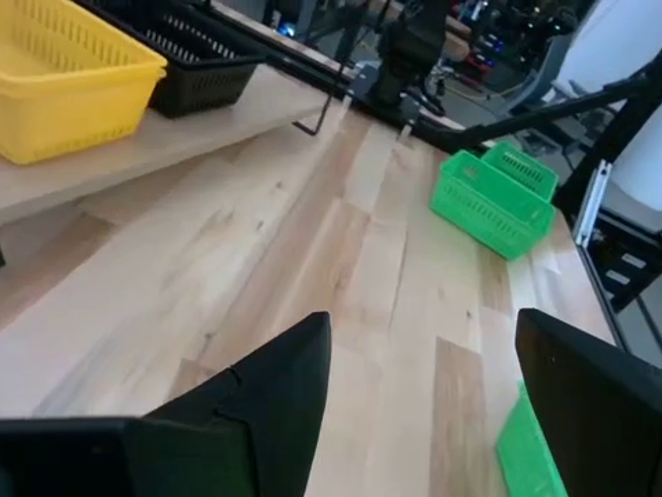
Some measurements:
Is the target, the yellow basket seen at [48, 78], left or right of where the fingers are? Left, judging by the image.
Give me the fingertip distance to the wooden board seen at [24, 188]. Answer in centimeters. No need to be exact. Close to 27cm.
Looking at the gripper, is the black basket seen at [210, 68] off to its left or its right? Left.
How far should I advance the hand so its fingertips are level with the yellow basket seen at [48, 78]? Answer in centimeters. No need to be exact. About 16cm.
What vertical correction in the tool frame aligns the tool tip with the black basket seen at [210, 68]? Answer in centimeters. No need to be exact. 7cm up relative to the gripper axis.
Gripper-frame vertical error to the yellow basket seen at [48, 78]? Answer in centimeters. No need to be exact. Move 6cm up.
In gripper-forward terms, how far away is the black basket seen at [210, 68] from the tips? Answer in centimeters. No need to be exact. Approx. 31cm.
